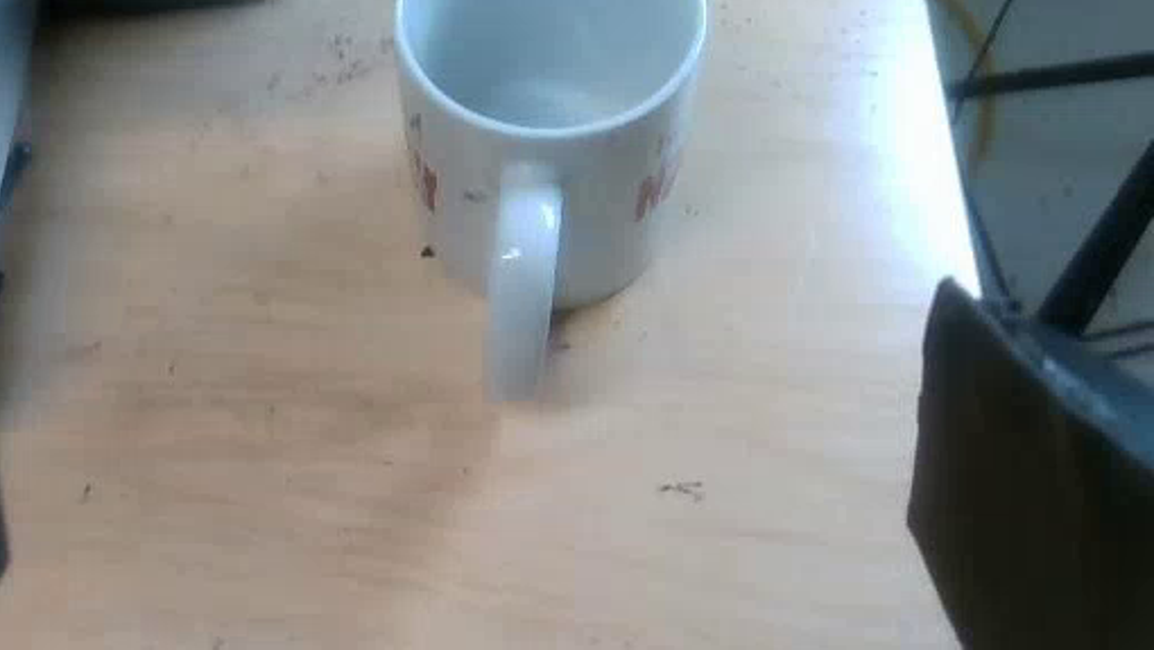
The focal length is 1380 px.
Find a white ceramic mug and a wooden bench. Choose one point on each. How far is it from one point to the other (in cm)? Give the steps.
White ceramic mug: pixel (555, 14), depth ≈ 41.0 cm
Wooden bench: pixel (227, 424), depth ≈ 39.7 cm
Difference in the image plane ≈ 15.2 cm
Depth difference = 41.0 - 39.7 = 1.3 cm
Total distance = √(difference in the image plane² + depth difference²) = √(15.2² + 1.3²) = 15.3 cm
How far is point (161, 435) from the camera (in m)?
0.396
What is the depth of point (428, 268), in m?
0.422
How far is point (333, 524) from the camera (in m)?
0.379
